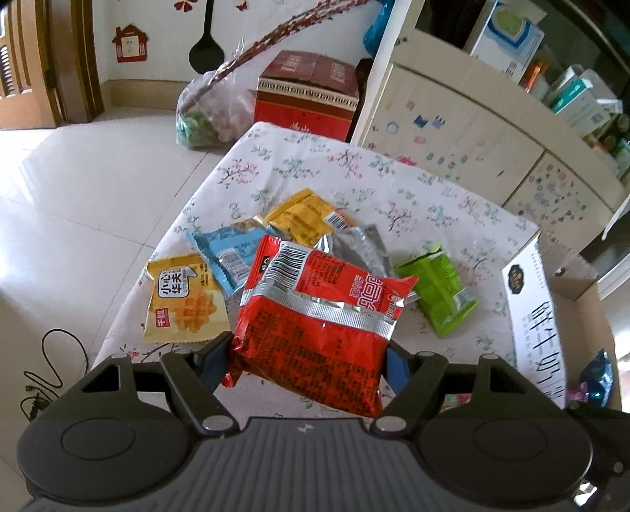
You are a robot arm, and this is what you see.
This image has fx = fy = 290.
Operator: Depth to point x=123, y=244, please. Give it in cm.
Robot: approx. 56.6 cm
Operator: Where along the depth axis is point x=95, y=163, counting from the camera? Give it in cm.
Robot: approx. 68.2 cm
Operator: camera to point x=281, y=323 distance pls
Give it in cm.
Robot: approx. 13.2 cm
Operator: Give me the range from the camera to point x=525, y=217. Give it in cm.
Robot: approx. 41.8 cm
